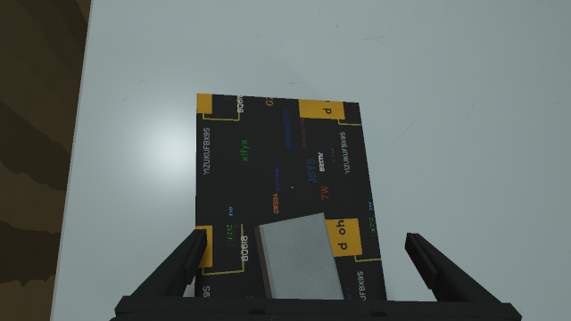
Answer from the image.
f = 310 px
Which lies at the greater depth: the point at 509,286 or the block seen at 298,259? point at 509,286
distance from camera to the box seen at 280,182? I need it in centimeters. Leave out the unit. 16.9
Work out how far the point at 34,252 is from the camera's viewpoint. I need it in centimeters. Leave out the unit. 61.3
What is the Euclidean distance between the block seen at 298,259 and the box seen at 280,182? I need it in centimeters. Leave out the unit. 4.4
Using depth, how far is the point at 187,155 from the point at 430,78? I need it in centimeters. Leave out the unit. 19.4
